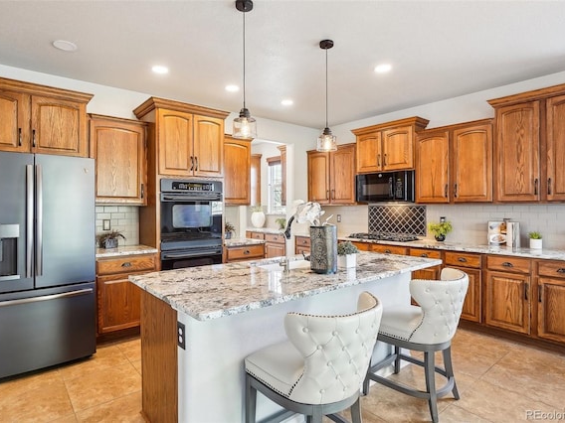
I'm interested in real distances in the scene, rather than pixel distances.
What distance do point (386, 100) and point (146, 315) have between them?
3925mm

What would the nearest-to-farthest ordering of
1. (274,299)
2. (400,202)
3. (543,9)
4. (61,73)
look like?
(274,299)
(543,9)
(61,73)
(400,202)

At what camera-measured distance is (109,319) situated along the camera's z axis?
3358 millimetres

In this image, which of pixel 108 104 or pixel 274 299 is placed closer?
pixel 274 299

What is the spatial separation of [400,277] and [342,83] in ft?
7.29

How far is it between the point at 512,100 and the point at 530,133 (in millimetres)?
387

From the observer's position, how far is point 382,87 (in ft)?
13.3

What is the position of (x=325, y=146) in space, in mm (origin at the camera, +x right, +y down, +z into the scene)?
(372, -564, 3000)

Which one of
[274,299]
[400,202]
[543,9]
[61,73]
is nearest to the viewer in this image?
[274,299]

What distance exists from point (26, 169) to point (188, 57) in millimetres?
1662

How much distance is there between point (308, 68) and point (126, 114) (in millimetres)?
2177

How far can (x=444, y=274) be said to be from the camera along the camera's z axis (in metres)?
2.53

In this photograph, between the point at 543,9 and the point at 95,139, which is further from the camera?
the point at 95,139

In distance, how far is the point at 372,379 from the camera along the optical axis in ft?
7.93

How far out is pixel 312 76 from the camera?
3.64 m

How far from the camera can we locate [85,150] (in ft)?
10.4

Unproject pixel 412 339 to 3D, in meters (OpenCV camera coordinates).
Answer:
(0.81, 0.80, 2.17)

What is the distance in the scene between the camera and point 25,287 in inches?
107

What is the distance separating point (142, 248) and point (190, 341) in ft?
7.69

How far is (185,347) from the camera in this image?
165cm

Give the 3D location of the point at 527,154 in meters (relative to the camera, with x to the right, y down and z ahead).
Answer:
(2.49, -0.58, 3.59)

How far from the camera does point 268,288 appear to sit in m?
1.82

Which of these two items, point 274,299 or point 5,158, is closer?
point 274,299
